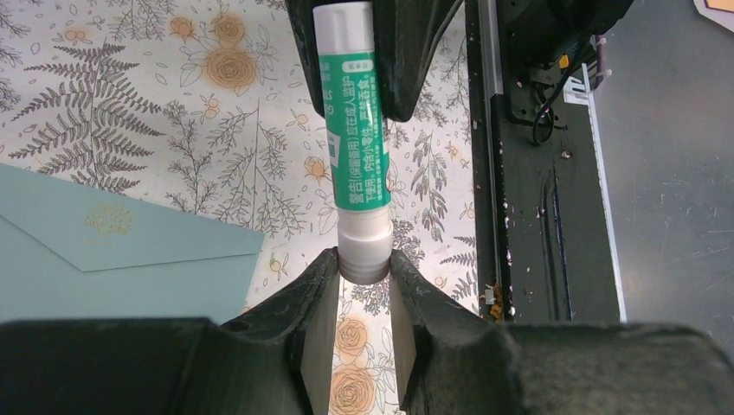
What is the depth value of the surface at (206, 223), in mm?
288 millimeters
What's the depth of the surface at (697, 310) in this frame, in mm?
387 millimeters
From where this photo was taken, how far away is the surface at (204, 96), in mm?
316 millimeters
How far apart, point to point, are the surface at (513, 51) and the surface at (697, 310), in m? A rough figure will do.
0.34 meters
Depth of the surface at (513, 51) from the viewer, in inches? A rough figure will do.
16 inches
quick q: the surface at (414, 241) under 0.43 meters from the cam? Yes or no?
yes
